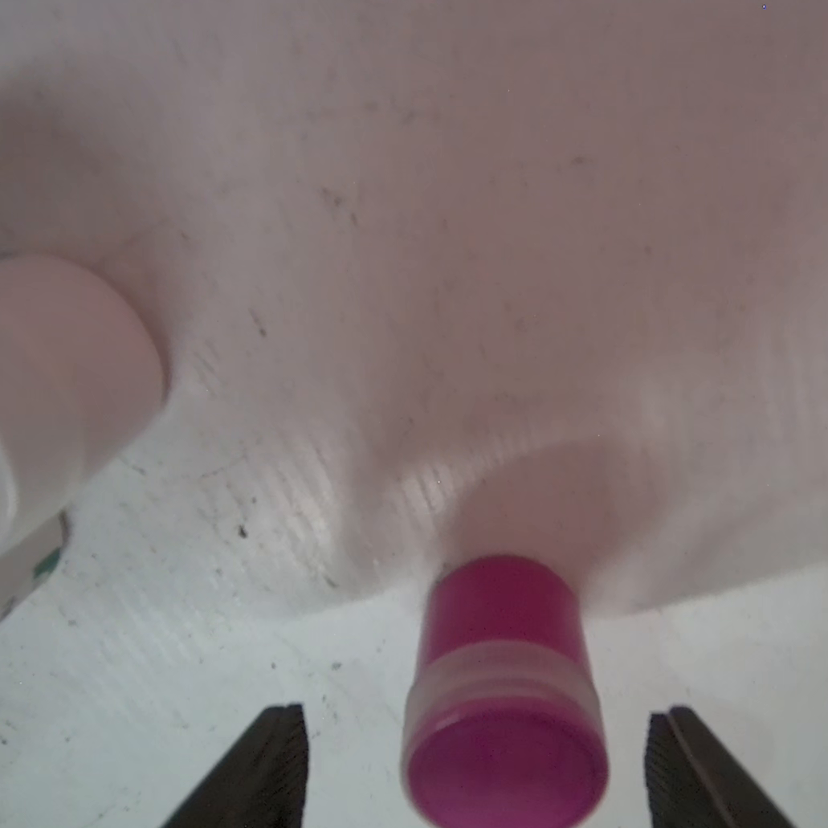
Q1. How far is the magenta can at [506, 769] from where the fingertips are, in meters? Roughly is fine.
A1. 0.01

